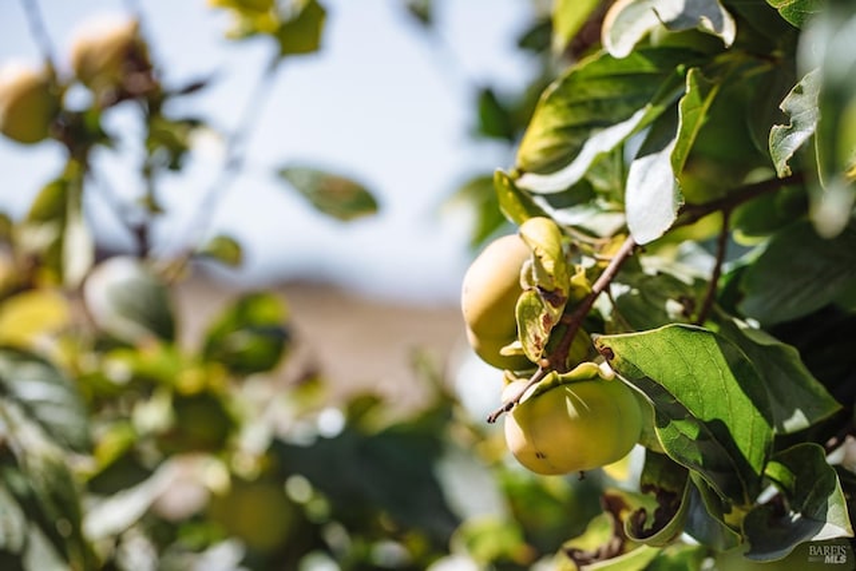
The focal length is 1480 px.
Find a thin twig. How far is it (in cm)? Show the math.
Position in the image: (571, 329)
Opposite edges: (491, 423), (634, 241)
Size in pixels = sqrt((634 - 491)^2 + (423 - 241)^2) = 231 px
Actual size ≈ 10.2 cm
Depth = focal length * actual size / size in pixels = 1480 * 10.2 / 231 = 65.4 cm
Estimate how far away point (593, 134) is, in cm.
77.2
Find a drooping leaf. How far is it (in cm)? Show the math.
Position in the image: (690, 408)
Opposite edges: (642, 332), (760, 484)
Size in pixels = sqrt((760 - 642)^2 + (484 - 332)^2) = 192 px
Actual size ≈ 8.8 cm
Depth = focal length * actual size / size in pixels = 1480 * 8.8 / 192 = 67.8 cm
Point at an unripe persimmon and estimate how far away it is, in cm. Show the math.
Position in the image: (574, 425)
Opposite edges: (506, 440), (639, 411)
Size in pixels = sqrt((639 - 506)^2 + (440 - 411)^2) = 136 px
Actual size ≈ 5.9 cm
Depth = focal length * actual size / size in pixels = 1480 * 5.9 / 136 = 64.2 cm
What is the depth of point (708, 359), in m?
0.670
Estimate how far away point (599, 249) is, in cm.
72.7
